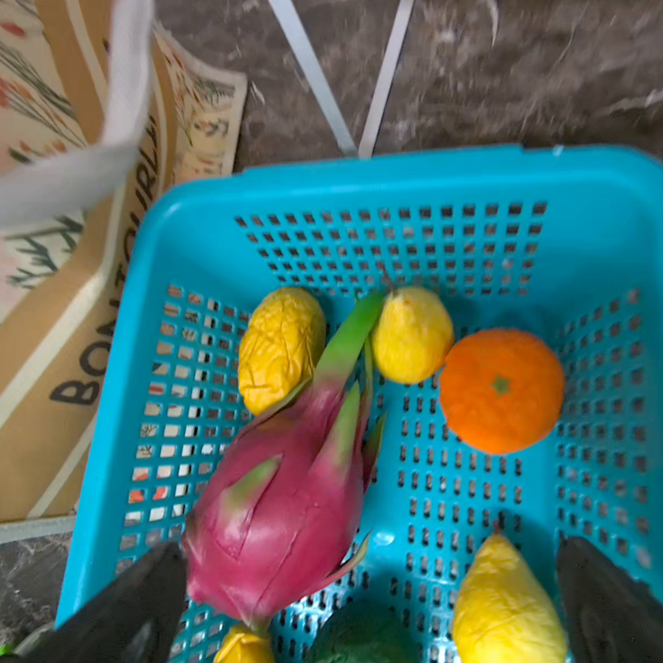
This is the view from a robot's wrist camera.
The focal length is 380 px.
If the yellow pear at (507, 631) and the pink dragon fruit at (274, 517) got mixed up and traded places, where would the pink dragon fruit at (274, 517) sit relative to the yellow pear at (507, 631) afterward, right or left? Answer in JSON.
Answer:
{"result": "right"}
Sliding a ruler held flat across the picture from its bottom edge upward, which of the pink dragon fruit at (274, 517) or the yellow pear at (507, 631) does the ruler reach first? Answer in JSON.
Answer:
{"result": "the yellow pear"}
Would a line sliding down from the top of the photo reach the pink dragon fruit at (274, 517) before the dark green ball at (362, 652)? Answer in JSON.
Answer:
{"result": "yes"}
Scanning the image like a line of Arabic text, which would you come to first, the pink dragon fruit at (274, 517) or the yellow pear at (507, 631)? Answer in JSON.
Answer:
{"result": "the yellow pear"}
